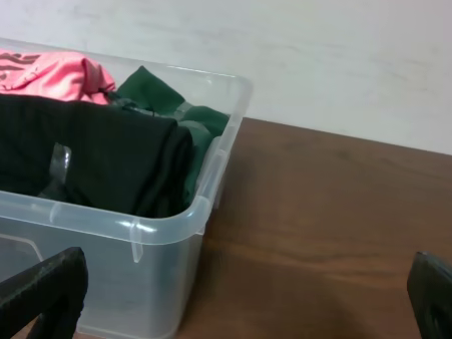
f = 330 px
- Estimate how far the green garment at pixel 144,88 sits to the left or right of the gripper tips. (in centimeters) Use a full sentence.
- The off-center distance of the green garment at pixel 144,88 from the gripper centerline is 11.4 centimeters to the left.
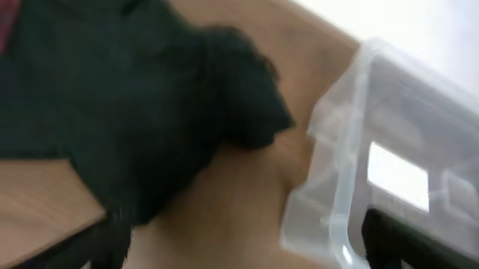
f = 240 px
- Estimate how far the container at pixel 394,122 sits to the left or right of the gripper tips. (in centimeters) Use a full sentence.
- The off-center distance of the container at pixel 394,122 from the gripper centerline is 24.8 centimeters to the right.
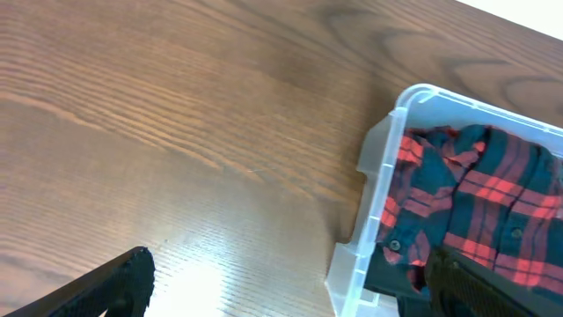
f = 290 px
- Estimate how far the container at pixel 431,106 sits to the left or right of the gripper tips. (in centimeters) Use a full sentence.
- The off-center distance of the container at pixel 431,106 from the gripper centerline is 15.7 centimeters to the right.
